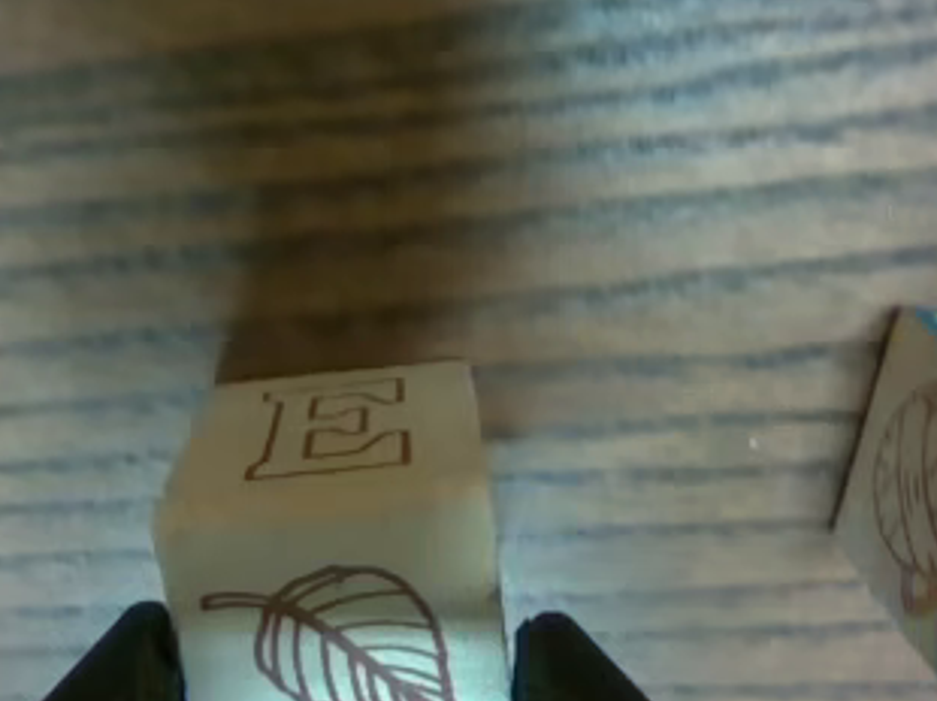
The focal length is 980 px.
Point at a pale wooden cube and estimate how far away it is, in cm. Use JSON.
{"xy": [327, 533], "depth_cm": 8.5}
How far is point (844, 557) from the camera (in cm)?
12.0
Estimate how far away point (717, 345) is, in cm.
11.2
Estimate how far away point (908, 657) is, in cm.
12.4
